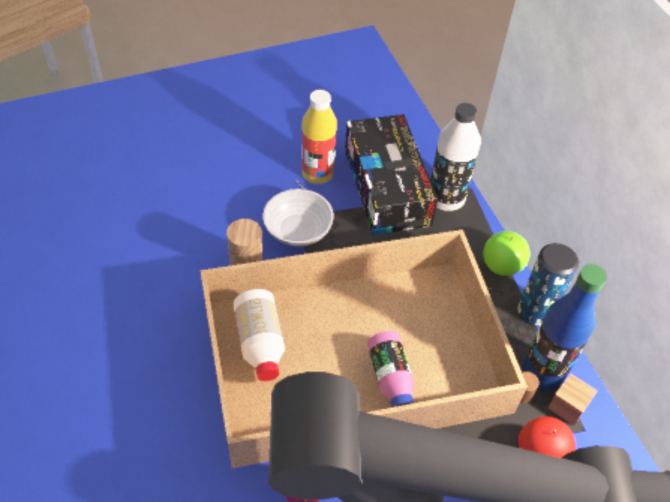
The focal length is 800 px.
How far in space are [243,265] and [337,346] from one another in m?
0.173

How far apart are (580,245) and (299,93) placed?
2.235ft

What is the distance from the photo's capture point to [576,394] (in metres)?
1.048

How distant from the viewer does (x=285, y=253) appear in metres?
1.223

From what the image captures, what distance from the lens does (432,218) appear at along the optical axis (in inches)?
49.11

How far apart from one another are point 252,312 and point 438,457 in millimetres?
418

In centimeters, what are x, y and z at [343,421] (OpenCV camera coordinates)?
(0.8, 14.5, 67.6)

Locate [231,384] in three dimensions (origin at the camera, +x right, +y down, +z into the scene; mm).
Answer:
(-139, 180, 1078)

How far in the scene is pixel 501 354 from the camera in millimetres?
1068

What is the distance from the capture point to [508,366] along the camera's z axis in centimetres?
104.8

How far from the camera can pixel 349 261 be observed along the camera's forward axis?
1.154 meters

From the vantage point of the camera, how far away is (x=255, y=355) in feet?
3.464

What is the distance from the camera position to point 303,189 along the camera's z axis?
4.117ft

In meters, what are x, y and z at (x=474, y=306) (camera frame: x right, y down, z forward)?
(0.199, 0.079, 1.146)

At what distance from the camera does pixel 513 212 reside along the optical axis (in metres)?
1.926
